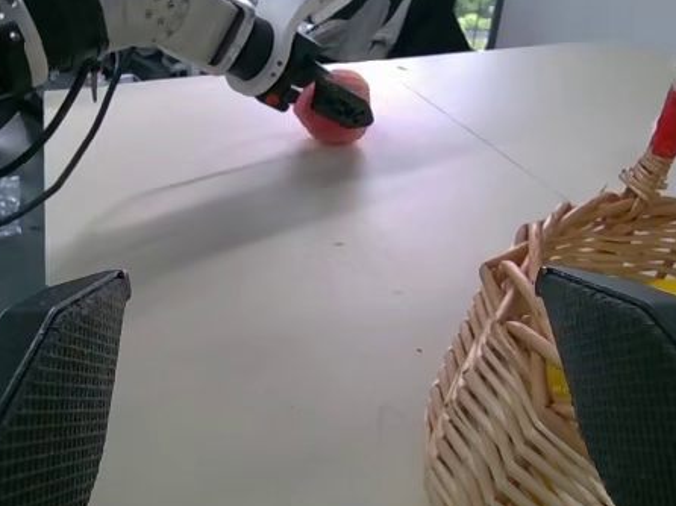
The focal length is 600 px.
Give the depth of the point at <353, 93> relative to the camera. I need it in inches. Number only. 19.6
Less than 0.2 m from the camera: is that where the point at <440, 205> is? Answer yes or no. no
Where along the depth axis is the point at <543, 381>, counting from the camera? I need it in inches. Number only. 6.8
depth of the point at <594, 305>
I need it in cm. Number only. 9.0
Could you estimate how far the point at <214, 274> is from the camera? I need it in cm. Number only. 36.6
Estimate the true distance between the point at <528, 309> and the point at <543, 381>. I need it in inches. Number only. 1.2
